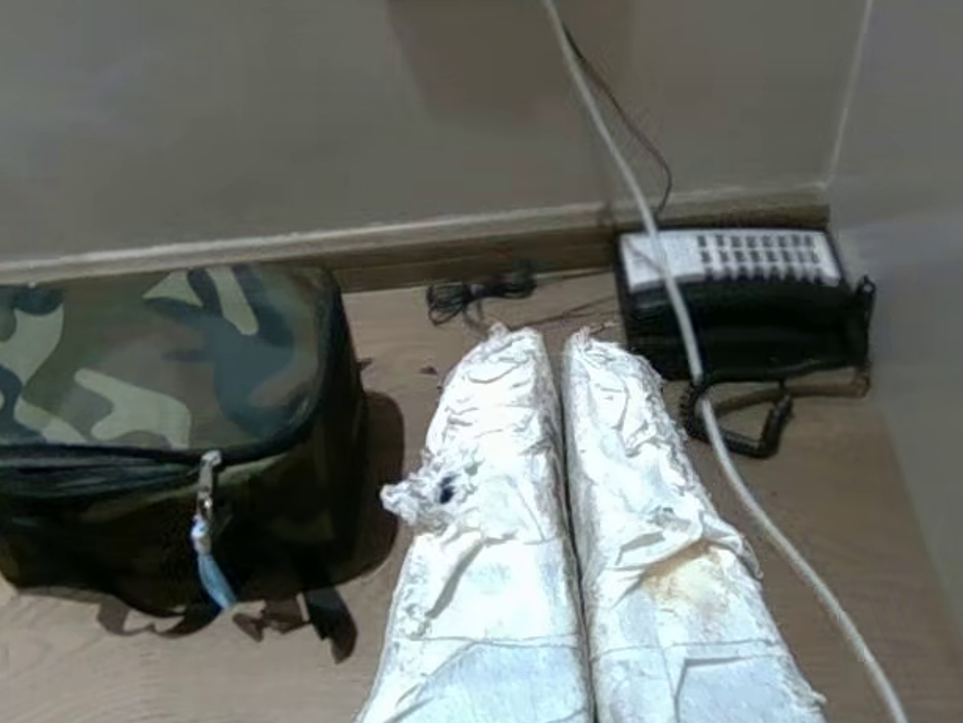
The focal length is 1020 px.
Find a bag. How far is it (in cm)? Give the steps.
Position in the image: (132, 362)
Edges: (122, 275), (153, 616)
Size in the image = sqrt((153 - 122)^2 + (616 - 275)^2) = 342 px
Real size: about 27.6 cm
Depth = focal length * real size / size in the image = 1020 * 27.6 / 342 = 82.3 cm
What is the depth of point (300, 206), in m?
0.97
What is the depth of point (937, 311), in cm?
74.5
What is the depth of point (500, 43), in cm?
83.9
